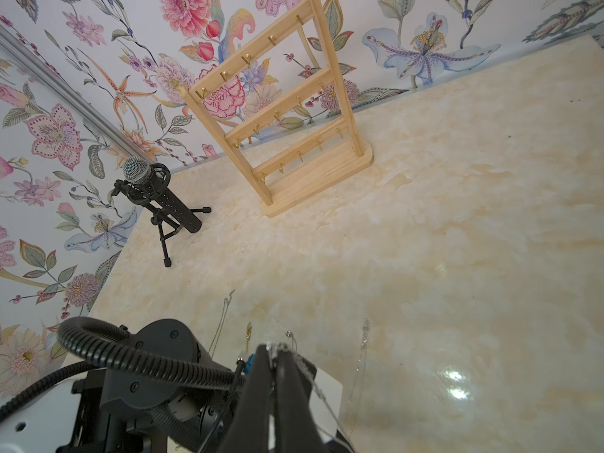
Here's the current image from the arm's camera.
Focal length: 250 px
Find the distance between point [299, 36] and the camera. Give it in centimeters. ~51.1cm
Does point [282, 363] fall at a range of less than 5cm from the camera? no
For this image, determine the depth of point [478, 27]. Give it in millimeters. ~490mm
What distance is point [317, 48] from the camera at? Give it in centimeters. ~52.6cm
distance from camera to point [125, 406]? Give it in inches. ~6.3in
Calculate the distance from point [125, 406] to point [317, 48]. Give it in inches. ~23.9in
